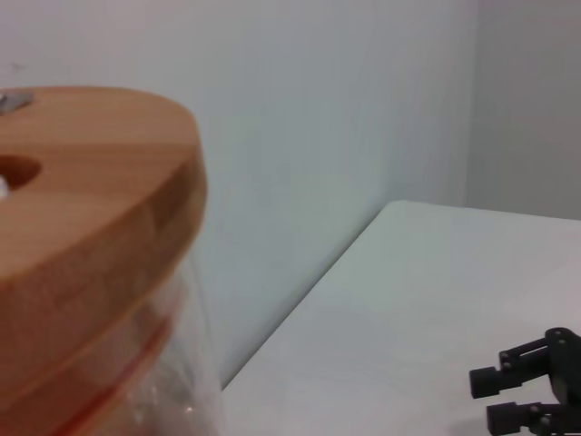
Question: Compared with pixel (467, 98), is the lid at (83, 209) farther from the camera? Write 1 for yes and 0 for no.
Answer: 0

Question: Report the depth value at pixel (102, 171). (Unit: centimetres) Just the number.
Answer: 8.6

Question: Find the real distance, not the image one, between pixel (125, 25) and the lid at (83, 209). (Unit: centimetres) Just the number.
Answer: 29.1

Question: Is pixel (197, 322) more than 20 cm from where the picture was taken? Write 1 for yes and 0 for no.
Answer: 1

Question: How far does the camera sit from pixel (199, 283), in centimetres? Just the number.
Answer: 43.0

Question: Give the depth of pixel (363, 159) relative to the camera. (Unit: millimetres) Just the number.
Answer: 664

